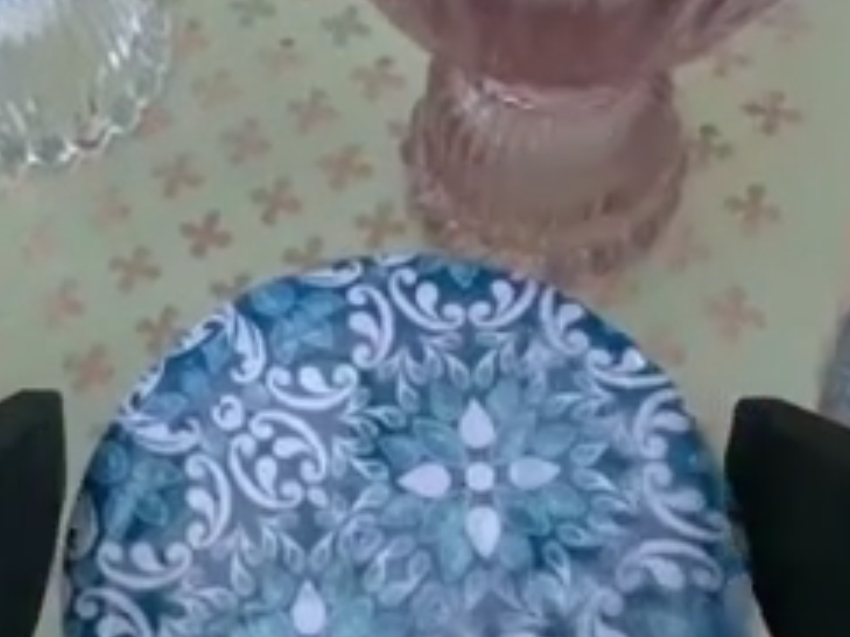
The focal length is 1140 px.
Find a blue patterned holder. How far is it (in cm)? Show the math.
Position in the image: (411, 586)
Edge pixels: (68, 559), (739, 559)
Span in pixels = 739 − 68 = 671 px
True span ≈ 5.9 cm
Distance = focal length × true span ÷ span in pixels = 1140 × 5.9 ÷ 671 = 10.0 cm
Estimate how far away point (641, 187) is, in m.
0.147
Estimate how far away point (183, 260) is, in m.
0.162
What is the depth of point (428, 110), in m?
0.148
